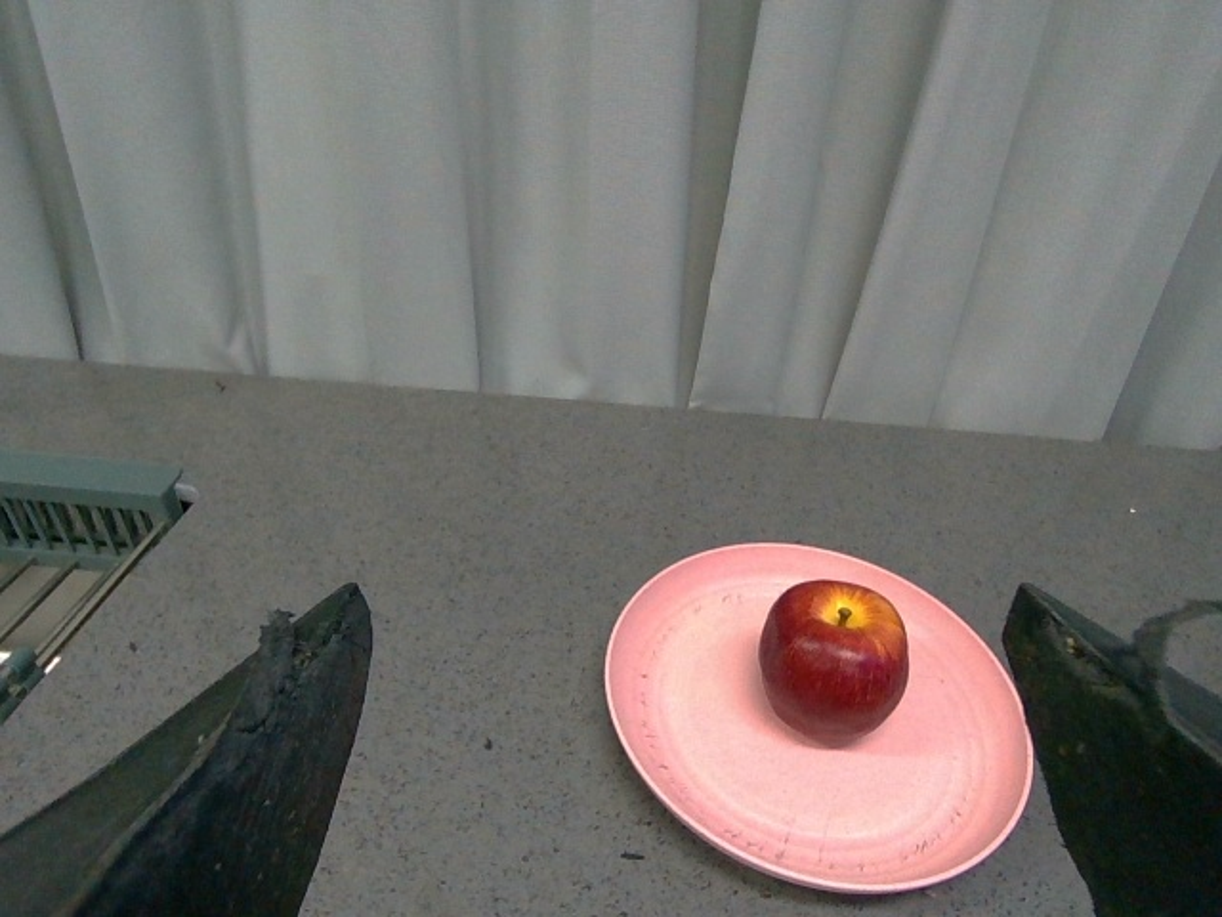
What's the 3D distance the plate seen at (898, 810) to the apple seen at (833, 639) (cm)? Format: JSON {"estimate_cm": 9.3}
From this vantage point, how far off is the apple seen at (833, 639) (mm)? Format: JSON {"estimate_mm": 382}
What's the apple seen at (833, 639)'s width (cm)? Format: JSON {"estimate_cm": 7.4}
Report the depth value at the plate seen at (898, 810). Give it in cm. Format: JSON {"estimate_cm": 38.2}
